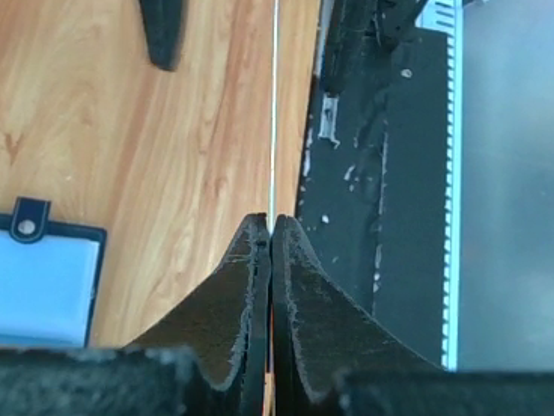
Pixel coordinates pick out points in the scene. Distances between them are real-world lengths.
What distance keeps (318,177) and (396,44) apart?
0.14 metres

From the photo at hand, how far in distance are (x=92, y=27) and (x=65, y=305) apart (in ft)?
0.69

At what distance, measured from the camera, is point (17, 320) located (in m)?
0.40

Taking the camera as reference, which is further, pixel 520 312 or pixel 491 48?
pixel 491 48

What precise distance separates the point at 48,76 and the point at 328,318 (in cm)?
42.6

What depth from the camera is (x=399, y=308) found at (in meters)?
0.47

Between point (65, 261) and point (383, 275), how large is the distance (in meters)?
0.22

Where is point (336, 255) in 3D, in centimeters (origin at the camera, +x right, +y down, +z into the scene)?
(4.3, 3.4, 47.6)

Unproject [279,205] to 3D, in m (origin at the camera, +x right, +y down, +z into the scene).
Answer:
(0.002, -0.002, 0.479)

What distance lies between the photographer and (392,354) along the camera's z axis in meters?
0.08

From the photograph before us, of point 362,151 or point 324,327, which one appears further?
point 362,151

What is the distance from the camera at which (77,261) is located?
41.3 centimetres

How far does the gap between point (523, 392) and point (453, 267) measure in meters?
0.48

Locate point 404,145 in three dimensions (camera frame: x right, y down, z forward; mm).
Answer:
(101, -50, 516)

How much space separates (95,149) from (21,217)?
75 mm

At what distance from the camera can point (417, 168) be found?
0.51 m

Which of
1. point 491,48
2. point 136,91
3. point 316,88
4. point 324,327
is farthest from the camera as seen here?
point 491,48

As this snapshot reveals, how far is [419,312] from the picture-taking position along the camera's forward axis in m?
0.48

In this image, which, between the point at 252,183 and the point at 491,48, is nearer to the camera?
the point at 252,183

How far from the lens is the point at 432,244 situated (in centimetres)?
49.6

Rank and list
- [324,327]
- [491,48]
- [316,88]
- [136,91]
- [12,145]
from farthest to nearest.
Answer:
[491,48] → [316,88] → [136,91] → [12,145] → [324,327]

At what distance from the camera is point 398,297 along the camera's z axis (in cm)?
47.5

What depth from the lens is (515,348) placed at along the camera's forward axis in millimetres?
491
